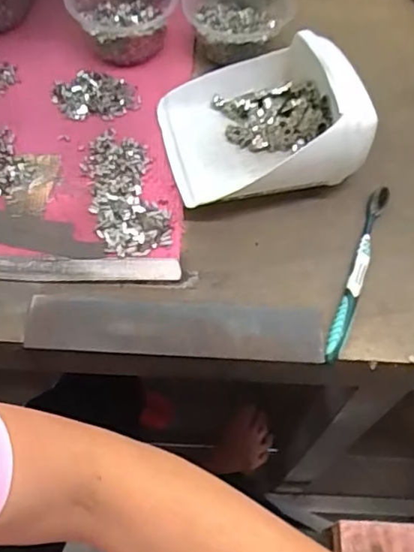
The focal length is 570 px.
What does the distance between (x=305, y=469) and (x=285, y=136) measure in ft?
1.73

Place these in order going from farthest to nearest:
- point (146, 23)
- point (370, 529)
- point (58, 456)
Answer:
1. point (146, 23)
2. point (370, 529)
3. point (58, 456)

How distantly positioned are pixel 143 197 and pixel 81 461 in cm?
26.6

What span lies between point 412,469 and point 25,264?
82.4 cm

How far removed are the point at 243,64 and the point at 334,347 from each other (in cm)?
29.1

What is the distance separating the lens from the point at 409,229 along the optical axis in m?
0.53

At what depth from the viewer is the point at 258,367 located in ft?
1.57

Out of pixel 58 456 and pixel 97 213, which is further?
pixel 97 213

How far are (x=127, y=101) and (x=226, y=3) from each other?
0.18 metres

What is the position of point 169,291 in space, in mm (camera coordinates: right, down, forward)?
(-33, 13, 499)

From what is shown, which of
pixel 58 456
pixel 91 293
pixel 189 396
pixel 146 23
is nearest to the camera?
pixel 58 456

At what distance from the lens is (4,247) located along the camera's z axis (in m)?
0.50

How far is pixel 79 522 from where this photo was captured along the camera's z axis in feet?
1.11

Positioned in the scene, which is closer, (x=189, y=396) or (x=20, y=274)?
(x=20, y=274)

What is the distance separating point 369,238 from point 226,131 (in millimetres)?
173

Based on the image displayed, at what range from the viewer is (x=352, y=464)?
0.99 metres

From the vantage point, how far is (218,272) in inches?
20.06

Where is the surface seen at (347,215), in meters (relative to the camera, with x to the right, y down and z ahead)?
(0.129, -0.055, 0.532)

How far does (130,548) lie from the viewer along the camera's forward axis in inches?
13.51

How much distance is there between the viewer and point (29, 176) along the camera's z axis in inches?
21.16

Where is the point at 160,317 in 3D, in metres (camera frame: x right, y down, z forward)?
(-0.039, 0.035, 0.482)

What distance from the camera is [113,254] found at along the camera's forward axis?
502mm

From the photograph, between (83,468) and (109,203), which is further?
(109,203)
